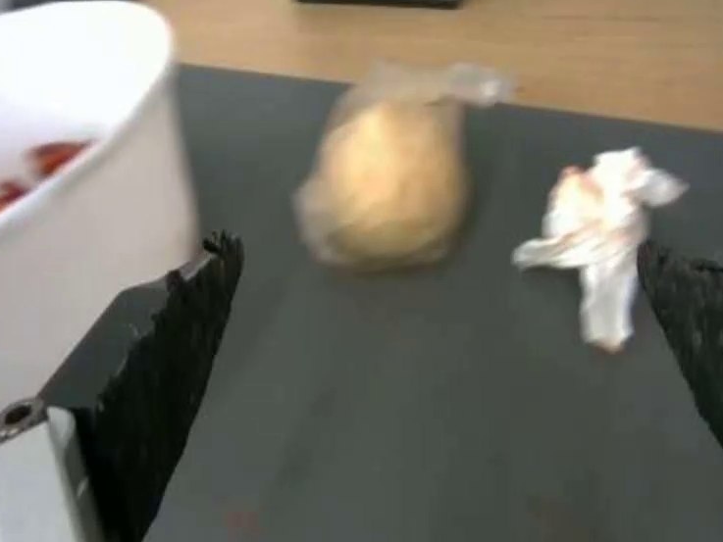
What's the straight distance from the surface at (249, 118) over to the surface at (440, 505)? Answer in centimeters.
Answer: roughly 27.3 cm
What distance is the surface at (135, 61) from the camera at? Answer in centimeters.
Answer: roughly 28.7 cm
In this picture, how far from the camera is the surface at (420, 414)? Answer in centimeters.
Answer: roughly 20.1 cm
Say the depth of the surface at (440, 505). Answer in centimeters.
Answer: roughly 17.9 cm
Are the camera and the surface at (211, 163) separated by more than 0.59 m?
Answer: nope
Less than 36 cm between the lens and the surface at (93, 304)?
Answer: yep
